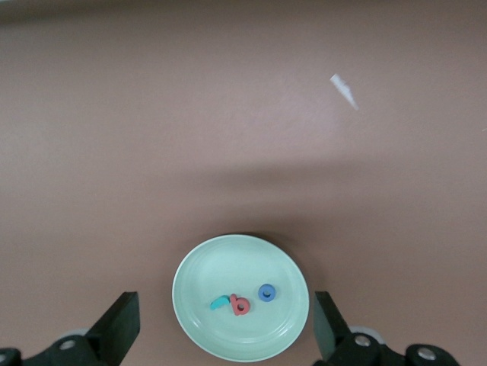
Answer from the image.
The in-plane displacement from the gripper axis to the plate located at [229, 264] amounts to 1.4 centimeters to the left and 7.8 centimeters down.
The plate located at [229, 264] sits 27.8 centimeters from the gripper's fingertips.
